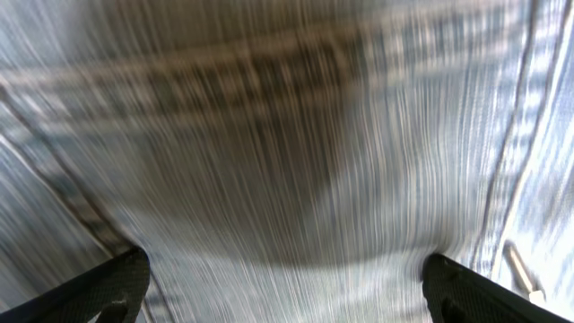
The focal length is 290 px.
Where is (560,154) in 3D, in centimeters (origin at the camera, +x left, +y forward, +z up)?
(-7.6, 8.1, 0.2)

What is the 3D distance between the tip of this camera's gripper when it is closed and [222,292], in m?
0.024

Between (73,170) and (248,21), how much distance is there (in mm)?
62

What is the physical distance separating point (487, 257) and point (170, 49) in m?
0.113

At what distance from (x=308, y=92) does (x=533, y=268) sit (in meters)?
0.100

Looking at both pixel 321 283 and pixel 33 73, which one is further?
pixel 321 283

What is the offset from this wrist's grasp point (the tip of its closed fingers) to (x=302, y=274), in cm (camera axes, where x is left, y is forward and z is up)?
(-0.6, 0.1, -0.3)

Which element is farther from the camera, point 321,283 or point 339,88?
point 321,283

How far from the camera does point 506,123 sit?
0.076 metres

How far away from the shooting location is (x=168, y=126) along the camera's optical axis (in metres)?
0.074

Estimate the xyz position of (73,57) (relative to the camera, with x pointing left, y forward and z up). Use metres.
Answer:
(0.050, 0.067, 0.024)

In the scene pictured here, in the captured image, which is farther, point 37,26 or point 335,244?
point 335,244

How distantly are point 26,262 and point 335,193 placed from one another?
10.4 cm

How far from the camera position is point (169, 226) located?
0.286 ft

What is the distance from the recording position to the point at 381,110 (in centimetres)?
7.3

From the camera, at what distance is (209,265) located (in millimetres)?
94

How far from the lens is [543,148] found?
80mm

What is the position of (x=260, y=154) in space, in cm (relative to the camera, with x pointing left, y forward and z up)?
(0.7, 7.8, 0.2)

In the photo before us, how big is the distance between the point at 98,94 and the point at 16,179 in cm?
3.9

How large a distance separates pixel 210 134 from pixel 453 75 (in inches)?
2.42

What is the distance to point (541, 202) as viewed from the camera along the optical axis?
87 mm

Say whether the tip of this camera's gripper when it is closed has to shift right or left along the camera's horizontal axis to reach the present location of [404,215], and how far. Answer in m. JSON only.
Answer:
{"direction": "right", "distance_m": 0.036}

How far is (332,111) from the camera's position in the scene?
0.073 meters

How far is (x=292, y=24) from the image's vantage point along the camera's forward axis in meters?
0.064
